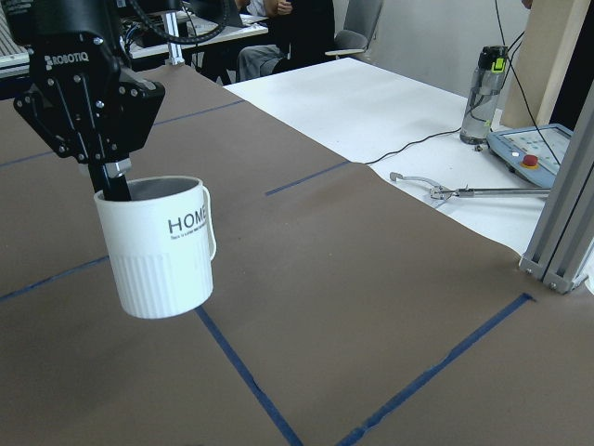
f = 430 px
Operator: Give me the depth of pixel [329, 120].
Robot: roughly 123.6cm
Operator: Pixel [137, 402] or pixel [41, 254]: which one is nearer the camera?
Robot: pixel [137, 402]
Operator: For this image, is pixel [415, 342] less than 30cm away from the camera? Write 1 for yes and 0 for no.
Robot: 0
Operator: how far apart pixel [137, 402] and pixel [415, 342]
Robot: roughly 30.2cm
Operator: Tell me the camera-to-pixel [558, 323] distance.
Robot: roughly 50.3cm
